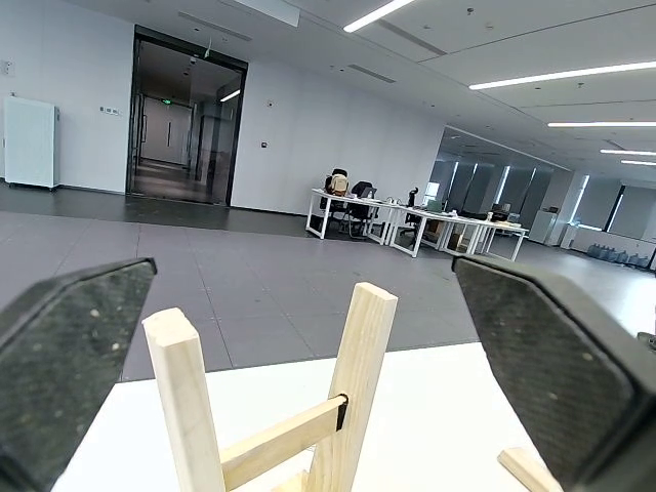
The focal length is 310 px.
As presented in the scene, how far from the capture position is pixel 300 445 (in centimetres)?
19.8

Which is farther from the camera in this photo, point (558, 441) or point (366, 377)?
point (366, 377)

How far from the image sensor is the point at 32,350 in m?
0.052

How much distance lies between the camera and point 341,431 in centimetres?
22.9

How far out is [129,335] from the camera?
0.083 m

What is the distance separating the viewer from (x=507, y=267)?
2.87 inches

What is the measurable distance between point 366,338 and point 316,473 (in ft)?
0.454

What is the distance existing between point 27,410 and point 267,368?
492mm

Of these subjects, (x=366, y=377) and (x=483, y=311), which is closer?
(x=483, y=311)

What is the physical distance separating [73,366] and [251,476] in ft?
0.512

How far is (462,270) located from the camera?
0.088 metres

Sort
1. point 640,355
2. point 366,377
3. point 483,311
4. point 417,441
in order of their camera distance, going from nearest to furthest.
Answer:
point 640,355
point 483,311
point 366,377
point 417,441

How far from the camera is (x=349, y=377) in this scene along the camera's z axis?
0.228 metres

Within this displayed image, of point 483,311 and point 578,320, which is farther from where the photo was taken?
point 483,311

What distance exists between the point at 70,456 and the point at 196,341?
7.0cm

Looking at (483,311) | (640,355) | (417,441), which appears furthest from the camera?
(417,441)

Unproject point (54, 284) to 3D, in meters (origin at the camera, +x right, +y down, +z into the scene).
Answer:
(-0.052, 0.005, 0.061)

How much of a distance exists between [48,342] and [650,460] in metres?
0.100

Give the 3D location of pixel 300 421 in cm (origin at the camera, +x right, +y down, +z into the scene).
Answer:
(-1.4, 10.6, 19.9)

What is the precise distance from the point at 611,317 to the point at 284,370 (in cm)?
51.2

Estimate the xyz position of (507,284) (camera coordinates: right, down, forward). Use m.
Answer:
(0.042, 0.006, 0.071)

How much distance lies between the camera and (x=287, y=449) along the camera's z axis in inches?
7.53

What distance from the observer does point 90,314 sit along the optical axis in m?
0.067
